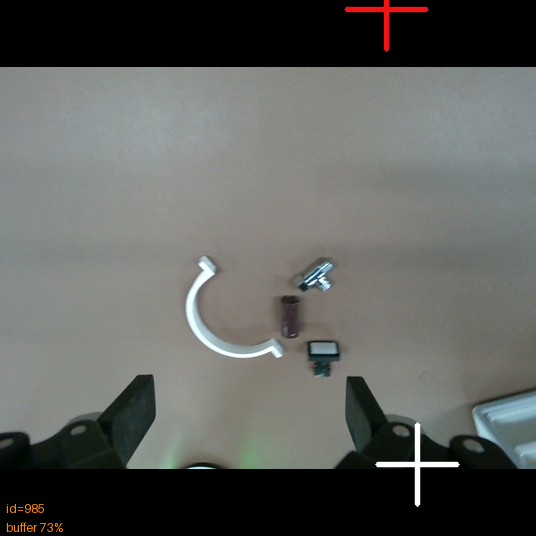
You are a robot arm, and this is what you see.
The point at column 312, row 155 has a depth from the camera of 0.430m.
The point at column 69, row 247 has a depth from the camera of 0.496m.
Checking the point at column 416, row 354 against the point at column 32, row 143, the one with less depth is the point at column 32, row 143.
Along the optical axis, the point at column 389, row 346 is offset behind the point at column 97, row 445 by 0.428m.
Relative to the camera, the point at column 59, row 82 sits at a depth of 0.414m.
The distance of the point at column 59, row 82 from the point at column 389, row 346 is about 0.604m.
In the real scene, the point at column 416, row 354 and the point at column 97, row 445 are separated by 0.529m, point to point.
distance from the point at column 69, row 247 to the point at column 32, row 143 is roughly 0.150m
